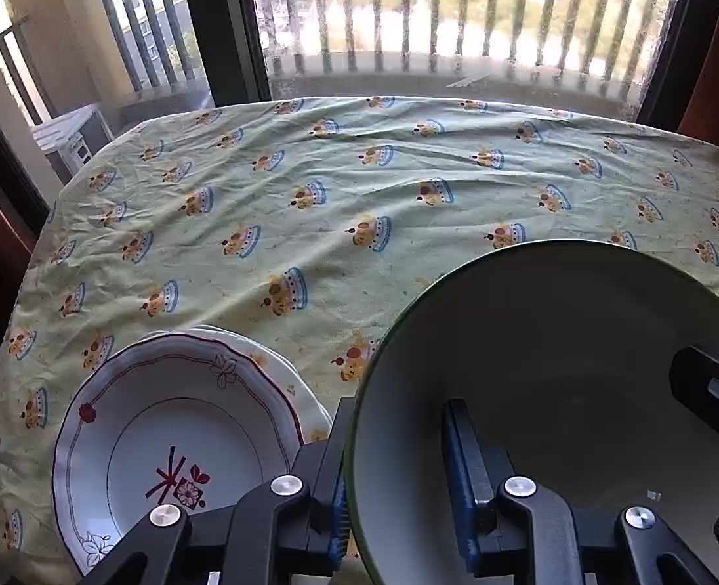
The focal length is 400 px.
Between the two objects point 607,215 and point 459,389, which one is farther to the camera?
point 607,215

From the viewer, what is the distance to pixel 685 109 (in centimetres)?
43.0

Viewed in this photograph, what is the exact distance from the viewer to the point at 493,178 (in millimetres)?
363

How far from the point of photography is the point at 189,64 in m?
1.914

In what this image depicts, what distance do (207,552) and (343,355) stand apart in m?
0.210

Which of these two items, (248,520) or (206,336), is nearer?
(248,520)

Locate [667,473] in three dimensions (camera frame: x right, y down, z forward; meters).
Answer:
(0.093, 0.055, 0.087)

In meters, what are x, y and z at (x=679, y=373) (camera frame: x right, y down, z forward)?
(0.096, 0.024, 0.093)

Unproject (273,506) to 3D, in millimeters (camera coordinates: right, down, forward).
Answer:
(-18, 42, 70)

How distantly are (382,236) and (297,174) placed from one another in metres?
0.121

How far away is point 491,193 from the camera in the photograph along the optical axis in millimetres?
352

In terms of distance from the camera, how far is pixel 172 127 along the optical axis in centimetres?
47.4

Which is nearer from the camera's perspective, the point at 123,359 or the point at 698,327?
the point at 698,327

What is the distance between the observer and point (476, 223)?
0.332 meters

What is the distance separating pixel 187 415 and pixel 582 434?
0.216m

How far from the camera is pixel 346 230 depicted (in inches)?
13.05

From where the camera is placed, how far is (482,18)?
514 mm

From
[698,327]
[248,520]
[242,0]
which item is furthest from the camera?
[242,0]

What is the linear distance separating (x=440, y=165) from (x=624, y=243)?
0.636ft

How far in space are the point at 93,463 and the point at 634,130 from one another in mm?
659

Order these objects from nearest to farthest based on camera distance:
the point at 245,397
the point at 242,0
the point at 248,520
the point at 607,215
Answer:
the point at 248,520, the point at 245,397, the point at 607,215, the point at 242,0

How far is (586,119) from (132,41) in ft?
8.080

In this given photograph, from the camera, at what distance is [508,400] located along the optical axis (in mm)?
114
